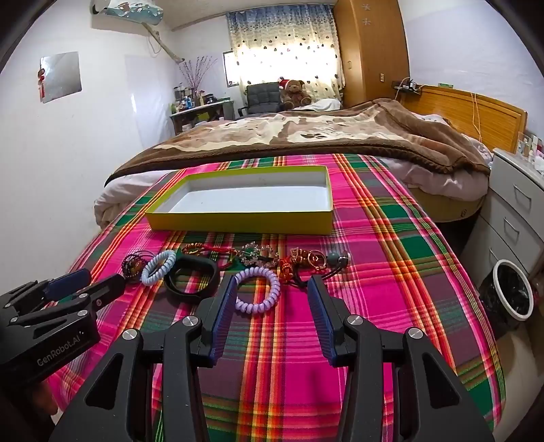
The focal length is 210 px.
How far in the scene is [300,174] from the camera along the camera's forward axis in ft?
1.17

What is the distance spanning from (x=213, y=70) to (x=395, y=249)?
3.00m

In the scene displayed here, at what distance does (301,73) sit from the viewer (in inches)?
82.84

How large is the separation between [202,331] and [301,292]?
0.421ft

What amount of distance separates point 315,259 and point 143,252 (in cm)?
23.2

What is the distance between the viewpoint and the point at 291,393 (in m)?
0.11

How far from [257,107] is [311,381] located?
268.9 centimetres

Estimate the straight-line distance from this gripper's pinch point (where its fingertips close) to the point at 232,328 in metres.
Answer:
0.07

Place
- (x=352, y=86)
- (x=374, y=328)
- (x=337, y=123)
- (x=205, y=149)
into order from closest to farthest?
(x=374, y=328), (x=205, y=149), (x=337, y=123), (x=352, y=86)

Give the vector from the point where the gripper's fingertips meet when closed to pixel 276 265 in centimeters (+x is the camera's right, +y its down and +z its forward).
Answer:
(0.5, 0.2, 8.9)

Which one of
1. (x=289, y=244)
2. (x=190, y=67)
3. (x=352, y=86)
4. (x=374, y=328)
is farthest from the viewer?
(x=190, y=67)

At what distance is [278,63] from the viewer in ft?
6.73

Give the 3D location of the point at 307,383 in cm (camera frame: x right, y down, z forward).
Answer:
(2.6, 10.9, 11.7)

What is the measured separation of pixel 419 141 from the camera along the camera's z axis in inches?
28.45

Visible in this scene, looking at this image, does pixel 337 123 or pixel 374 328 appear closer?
pixel 374 328

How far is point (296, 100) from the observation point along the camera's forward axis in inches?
86.65

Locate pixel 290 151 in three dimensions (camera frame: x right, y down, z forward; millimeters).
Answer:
(60, -235, 609)

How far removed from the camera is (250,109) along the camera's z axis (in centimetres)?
230.1

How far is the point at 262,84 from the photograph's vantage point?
216.1cm

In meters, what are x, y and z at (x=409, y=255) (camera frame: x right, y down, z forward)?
(0.158, 0.031, 0.199)

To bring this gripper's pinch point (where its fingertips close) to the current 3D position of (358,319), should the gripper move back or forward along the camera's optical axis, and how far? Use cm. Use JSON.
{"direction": "back", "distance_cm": 5.4}

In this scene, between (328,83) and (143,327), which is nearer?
(143,327)

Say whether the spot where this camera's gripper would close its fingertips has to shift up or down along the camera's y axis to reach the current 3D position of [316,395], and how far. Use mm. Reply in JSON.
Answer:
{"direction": "down", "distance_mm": 79}

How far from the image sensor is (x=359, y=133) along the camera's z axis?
38.57 inches

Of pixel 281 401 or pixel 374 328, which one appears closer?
pixel 374 328

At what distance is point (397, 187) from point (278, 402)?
36.3 cm

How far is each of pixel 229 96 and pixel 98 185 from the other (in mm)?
2005
